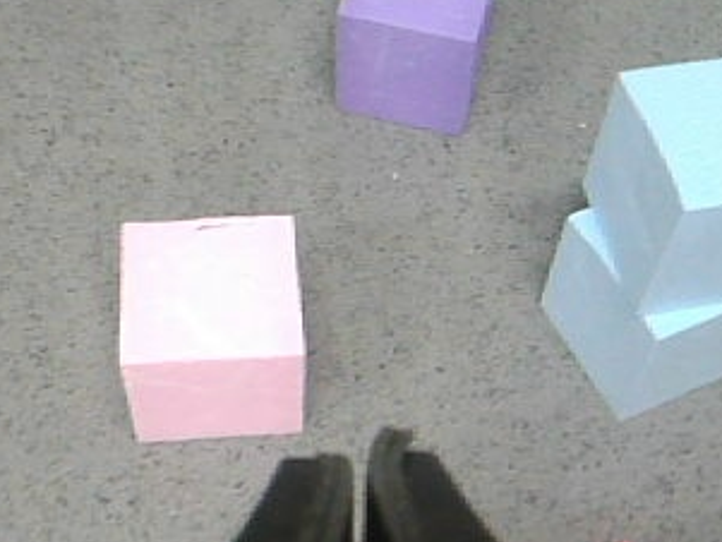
Depth-wise, pixel <159, 68> exceeds pixel <596, 229> by 12.0 cm.
Pixel <255, 20> sits 56.7 cm from the camera.
distance from pixel <540, 80> to pixel <255, 20> is roughly 14.0 cm
distance from pixel <365, 212> to pixel <596, 229> is roughly 11.5 cm
Pixel <365, 212> appears at a camera distance of 50.5 cm.
When pixel <241, 344> and pixel <394, 183> are compared by distance to the camera, the closer is pixel <241, 344>.
The distance between the lens and pixel <540, 80> is 55.3 cm.
